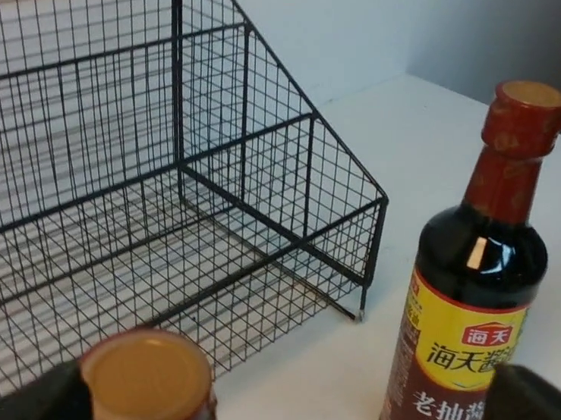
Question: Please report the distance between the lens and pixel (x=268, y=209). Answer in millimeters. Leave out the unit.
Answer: 684

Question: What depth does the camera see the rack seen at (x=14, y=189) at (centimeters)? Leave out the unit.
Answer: 58.7

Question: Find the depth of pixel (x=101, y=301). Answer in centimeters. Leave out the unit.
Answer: 53.9

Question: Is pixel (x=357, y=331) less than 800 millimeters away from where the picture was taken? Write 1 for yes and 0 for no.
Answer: 1

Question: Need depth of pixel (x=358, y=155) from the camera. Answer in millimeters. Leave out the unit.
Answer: 813

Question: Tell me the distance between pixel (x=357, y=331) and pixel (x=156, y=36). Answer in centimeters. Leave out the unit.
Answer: 31.8

